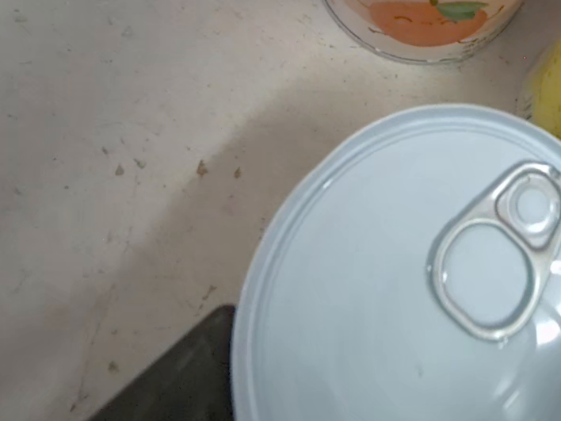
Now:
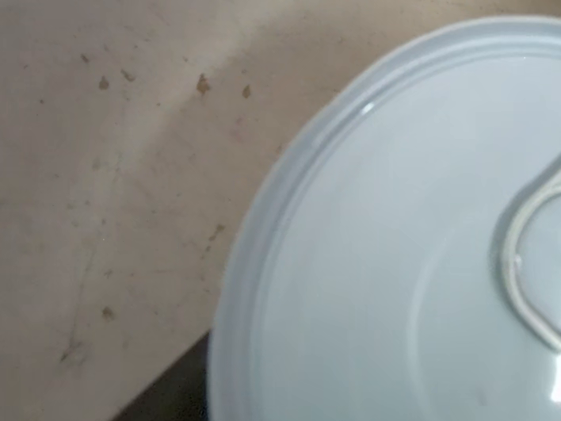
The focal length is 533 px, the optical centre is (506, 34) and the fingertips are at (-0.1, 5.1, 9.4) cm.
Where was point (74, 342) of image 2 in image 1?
[82, 394]
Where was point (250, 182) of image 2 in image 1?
[239, 248]
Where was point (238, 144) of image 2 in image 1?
[229, 217]
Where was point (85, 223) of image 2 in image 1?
[98, 289]
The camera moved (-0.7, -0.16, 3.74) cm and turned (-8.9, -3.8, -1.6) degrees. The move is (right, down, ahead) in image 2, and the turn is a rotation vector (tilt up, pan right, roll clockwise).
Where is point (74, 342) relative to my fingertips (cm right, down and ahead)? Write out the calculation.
Same point in image 1: (82, 394)
Lens distortion: small
Corrected for the turn = (82, 394) rotated by (8.9, 3.8, 1.6) degrees = (160, 261)
Parallax in x = 160 − 74 = 86 px
Pixels from centre = 160 − 506 = -346 px
Depth = (focal length × move right − pixels from centre × move ahead) / parallax = (533 × (-0.7) − (-346) × 3.74) / 86 = (-373.1 − (-1294.04)) / 86 = 920.94 / 86 = 10.7 cm
Right of the camera ≈ -8.7 cm
Down from the camera ≈ 5.8 cm
From the fingertips = (right, down, depth) − fingertips = (-8.7, 5.8, 10.7) − (-0.1, 5.1, 9.4) = (-8.6, 0.7, 1.3) cm
Is that point where the fingertips would close? no
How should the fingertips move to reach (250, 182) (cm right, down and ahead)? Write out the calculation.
Same point in image 1: (239, 248)
Lens distortion: small
Corrected for the turn = (239, 248) rotated by (8.9, 3.8, 1.6) degrees = (289, 146)
Parallax in x = 289 − 250 = 39 px
Pixels from centre = 289 − 506 = -217 px
Depth = (focal length × move right − pixels from centre × move ahead) / parallax = (533 × (-0.7) − (-217) × 3.74) / 39 = (-373.1 − (-811.58)) / 39 = 438.48 / 39 = 11.2 cm
Right of the camera ≈ -5.4 cm
Down from the camera ≈ 2.9 cm
From the fingertips = (right, down, depth) − fingertips = (-5.4, 2.9, 11.2) − (-0.1, 5.1, 9.4) = (-5.3, -2.2, 1.8) cm
Is that point where the fingertips would close? no
